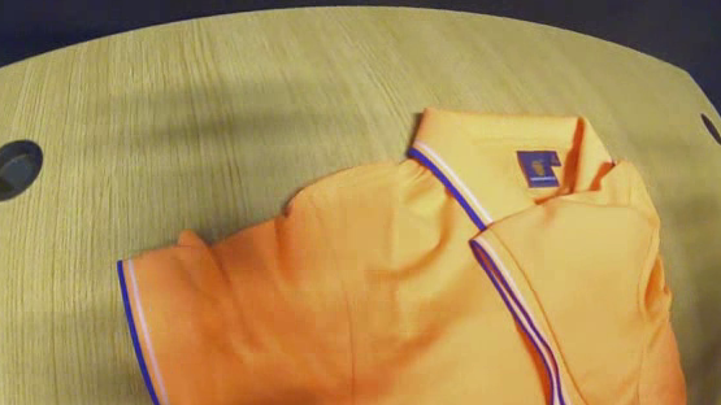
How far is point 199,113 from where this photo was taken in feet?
0.866

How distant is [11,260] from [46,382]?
0.095 meters

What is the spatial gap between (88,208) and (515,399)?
29.3 cm

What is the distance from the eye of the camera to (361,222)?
9.35 inches

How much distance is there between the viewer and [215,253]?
207 millimetres

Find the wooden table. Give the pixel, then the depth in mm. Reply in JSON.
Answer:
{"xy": [9, 338], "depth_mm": 162}

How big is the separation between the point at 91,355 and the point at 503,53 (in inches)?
17.15

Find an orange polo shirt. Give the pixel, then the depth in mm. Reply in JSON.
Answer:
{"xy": [399, 377], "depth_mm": 196}

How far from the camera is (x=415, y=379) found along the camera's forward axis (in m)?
0.197

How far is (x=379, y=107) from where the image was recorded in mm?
290

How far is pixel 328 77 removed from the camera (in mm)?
297

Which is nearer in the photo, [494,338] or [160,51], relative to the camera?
[494,338]

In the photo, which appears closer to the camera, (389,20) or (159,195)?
(159,195)

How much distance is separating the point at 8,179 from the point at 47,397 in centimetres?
18.0

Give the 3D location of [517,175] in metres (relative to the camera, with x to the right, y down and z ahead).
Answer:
(0.115, -0.025, 0.284)

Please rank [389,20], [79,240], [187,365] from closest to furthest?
[187,365]
[79,240]
[389,20]

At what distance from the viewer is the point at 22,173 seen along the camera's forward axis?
219 millimetres

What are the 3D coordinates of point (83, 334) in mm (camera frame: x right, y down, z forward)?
(-146, 81, 176)

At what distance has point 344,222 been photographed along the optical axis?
235 millimetres
